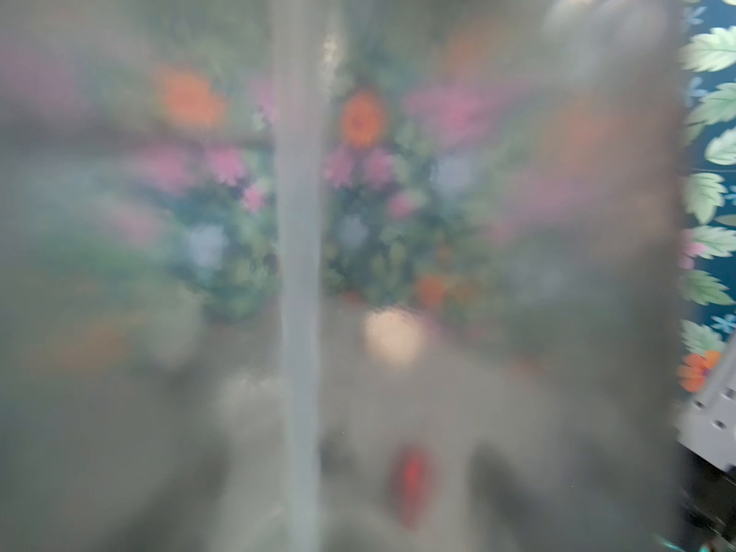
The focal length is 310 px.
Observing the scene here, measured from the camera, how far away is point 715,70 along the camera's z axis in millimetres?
515

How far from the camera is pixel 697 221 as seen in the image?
1.755ft

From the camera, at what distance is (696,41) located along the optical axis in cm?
49.5

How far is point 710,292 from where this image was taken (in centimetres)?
52.3

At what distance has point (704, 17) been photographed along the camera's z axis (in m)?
0.496
